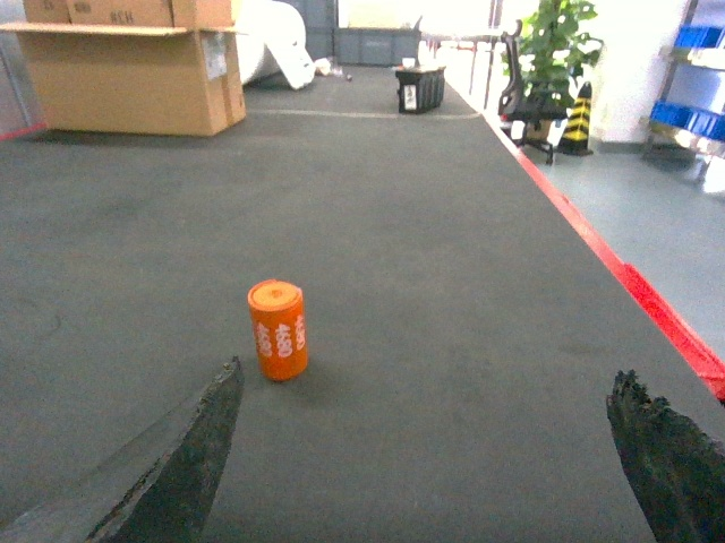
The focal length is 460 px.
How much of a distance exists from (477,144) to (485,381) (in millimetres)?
904

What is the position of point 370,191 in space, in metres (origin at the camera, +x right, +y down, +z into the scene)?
(0.002, -0.171, 0.860)

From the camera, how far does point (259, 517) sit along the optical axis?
0.311 m

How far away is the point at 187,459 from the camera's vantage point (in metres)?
0.076

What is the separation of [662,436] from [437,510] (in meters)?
0.267

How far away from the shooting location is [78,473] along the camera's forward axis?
0.312 metres

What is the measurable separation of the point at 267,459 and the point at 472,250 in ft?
1.394

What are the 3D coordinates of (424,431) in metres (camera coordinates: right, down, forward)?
(0.044, 0.121, 0.368)

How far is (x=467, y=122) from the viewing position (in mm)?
1410

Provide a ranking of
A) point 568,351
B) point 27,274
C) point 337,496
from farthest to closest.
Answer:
1. point 27,274
2. point 568,351
3. point 337,496

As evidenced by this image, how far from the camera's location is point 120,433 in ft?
1.176

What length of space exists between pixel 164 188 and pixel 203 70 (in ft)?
1.390

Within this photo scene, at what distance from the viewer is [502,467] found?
34.3 centimetres

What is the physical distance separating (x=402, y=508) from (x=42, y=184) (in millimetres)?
906

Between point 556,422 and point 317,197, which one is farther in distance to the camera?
point 317,197

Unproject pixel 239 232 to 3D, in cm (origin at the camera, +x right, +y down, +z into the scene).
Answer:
(-19.7, -7.5, 69.1)

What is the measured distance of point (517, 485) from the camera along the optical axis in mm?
332

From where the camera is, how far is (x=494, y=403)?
39.5 centimetres

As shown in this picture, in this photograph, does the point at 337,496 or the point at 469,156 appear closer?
the point at 337,496

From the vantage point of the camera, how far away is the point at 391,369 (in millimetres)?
429

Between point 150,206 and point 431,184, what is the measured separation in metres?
0.514

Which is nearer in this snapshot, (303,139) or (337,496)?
(337,496)

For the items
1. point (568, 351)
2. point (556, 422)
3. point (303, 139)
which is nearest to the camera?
point (556, 422)
